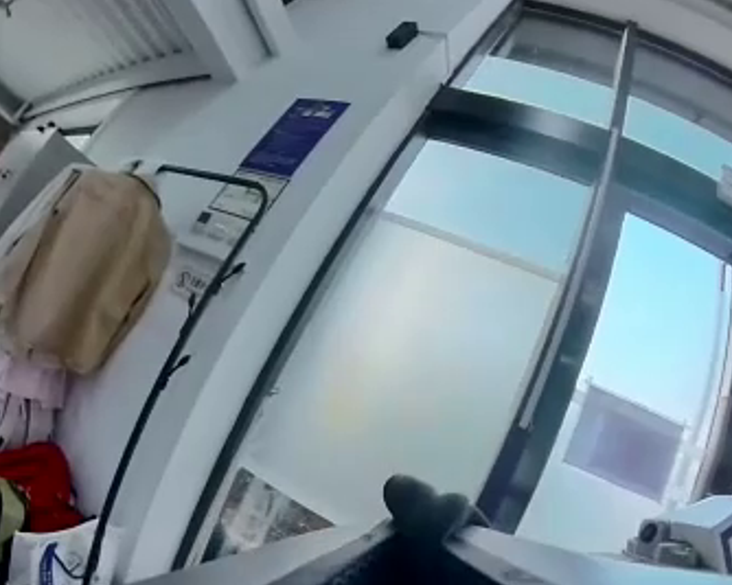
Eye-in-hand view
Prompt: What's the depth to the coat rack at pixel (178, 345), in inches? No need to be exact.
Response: The depth is 33 inches.

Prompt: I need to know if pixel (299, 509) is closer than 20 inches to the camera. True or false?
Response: False

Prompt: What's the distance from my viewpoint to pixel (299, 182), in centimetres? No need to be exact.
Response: 129 centimetres or so.

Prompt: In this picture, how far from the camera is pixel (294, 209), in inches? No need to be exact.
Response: 48 inches.

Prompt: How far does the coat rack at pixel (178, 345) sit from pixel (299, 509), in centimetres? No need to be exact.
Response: About 91 centimetres apart.

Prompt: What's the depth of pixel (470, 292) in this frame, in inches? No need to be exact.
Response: Its depth is about 52 inches.

